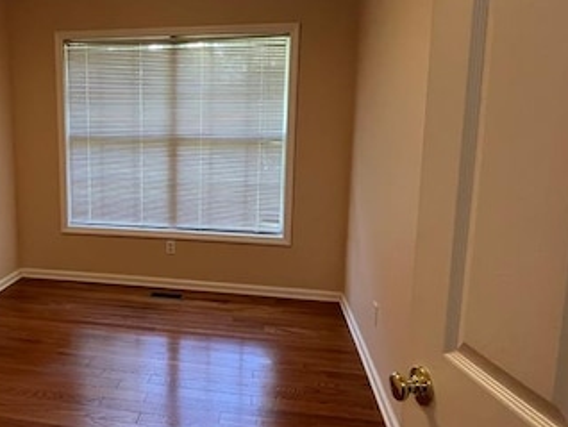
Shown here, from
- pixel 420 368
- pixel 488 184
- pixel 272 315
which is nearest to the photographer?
pixel 488 184

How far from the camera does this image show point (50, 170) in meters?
3.53

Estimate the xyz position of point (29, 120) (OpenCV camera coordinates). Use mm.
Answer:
(-2035, -738, 3424)

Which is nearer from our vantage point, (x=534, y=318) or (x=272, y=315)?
(x=534, y=318)

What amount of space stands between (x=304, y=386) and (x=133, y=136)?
2183mm

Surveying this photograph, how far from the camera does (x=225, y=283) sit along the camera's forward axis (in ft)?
12.3

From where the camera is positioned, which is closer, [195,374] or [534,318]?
[534,318]

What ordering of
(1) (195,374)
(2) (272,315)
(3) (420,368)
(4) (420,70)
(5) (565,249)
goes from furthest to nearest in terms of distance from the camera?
(2) (272,315), (1) (195,374), (4) (420,70), (3) (420,368), (5) (565,249)

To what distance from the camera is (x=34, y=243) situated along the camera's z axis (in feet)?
11.9

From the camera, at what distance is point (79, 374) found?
2.39m

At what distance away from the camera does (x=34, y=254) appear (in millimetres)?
3662

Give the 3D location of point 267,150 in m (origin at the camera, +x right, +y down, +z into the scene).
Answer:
(-0.16, -0.47, 3.60)

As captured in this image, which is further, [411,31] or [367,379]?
[367,379]

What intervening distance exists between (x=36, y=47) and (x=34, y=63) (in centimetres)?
12

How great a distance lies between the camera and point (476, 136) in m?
0.79

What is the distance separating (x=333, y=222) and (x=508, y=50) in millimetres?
2951

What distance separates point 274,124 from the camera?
11.6ft

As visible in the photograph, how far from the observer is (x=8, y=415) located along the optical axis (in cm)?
200

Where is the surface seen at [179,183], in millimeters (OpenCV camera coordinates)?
(-844, -239, 3644)

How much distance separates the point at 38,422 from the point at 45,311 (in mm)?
1270

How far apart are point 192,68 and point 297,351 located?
2.09 meters

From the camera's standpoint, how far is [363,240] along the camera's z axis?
10.1 ft

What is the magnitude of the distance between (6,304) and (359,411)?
2.44 meters
